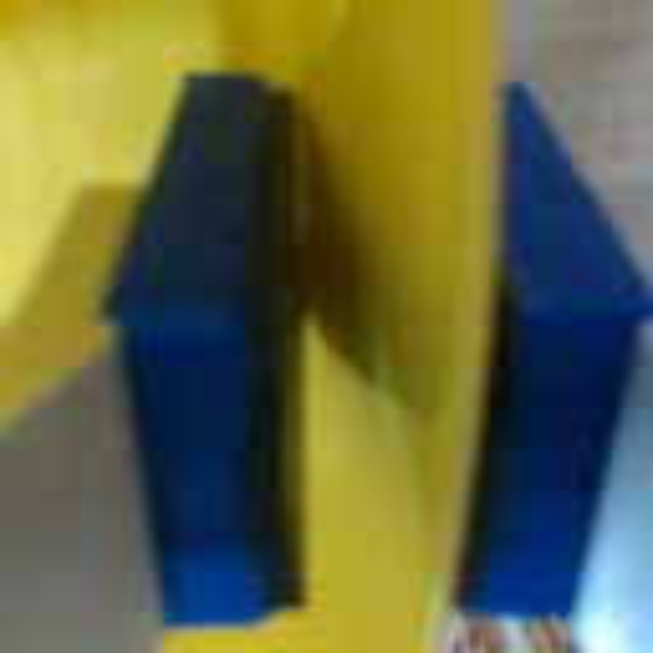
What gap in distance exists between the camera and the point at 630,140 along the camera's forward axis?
0.089 metres

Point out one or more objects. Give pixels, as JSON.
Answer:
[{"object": "bowl", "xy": [395, 155]}]

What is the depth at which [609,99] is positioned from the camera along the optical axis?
8.5cm

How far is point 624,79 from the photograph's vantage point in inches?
3.33
